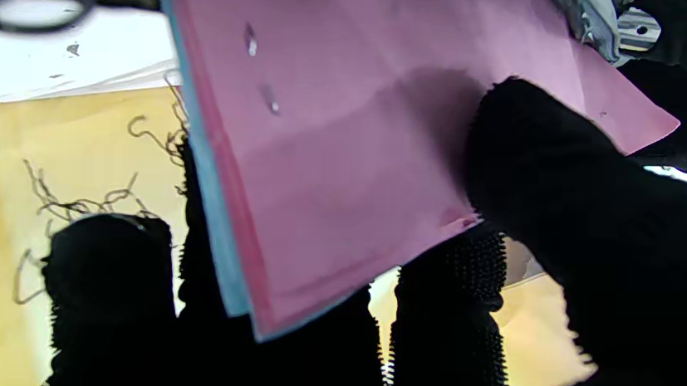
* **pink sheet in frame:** Yes.
